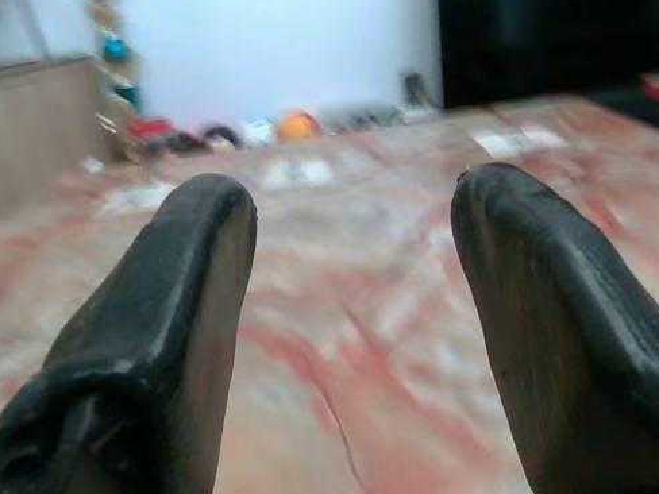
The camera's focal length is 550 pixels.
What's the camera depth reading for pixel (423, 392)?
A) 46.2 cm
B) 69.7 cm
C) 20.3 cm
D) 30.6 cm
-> D)
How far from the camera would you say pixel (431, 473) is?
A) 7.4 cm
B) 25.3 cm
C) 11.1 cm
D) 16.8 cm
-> B)
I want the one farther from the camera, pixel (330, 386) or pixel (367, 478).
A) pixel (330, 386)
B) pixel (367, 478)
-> A)
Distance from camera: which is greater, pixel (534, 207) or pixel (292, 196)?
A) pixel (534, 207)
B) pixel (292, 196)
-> B)
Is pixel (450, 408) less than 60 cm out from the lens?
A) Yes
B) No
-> A)
